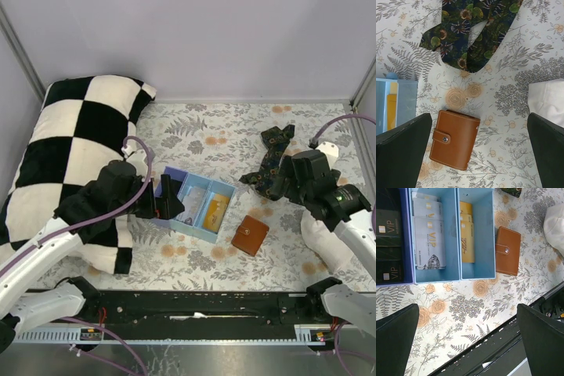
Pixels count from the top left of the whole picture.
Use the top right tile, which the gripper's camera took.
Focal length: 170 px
fingertip-to-card holder @ (455,139) lateral offset: 0.04 m to the left
the card holder @ (455,139) forward separation from the jaw tips along the gripper's axis: 0.06 m
